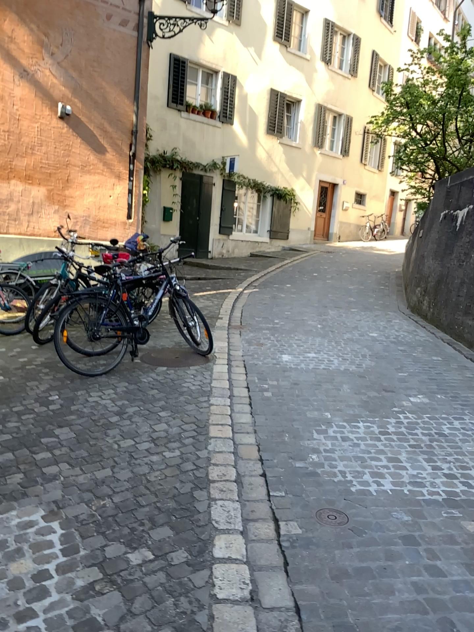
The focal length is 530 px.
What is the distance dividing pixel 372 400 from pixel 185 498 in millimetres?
2192

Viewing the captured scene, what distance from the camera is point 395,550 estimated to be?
2.36 meters

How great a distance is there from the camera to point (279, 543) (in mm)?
2367

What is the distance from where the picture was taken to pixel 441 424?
3.84 meters

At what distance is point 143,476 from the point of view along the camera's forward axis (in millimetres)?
2844

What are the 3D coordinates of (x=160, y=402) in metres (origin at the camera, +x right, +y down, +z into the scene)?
(-0.58, 0.66, 3.97)

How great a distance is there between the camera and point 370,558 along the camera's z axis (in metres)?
2.30

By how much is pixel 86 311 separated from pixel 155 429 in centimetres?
172

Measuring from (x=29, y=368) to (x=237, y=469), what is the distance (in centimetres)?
261

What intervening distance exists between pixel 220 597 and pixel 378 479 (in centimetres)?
137

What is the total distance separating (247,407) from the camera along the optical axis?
400cm

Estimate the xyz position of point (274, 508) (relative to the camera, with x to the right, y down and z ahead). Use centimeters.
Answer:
(18, 97, 265)

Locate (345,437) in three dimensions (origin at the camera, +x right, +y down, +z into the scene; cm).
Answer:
(73, 83, 358)

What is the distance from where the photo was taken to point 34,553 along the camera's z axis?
2.20 m

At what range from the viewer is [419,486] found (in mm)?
2943

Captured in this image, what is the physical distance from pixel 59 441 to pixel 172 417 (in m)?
0.77

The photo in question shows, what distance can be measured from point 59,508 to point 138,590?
731 mm

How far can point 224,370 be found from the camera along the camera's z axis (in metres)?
4.84
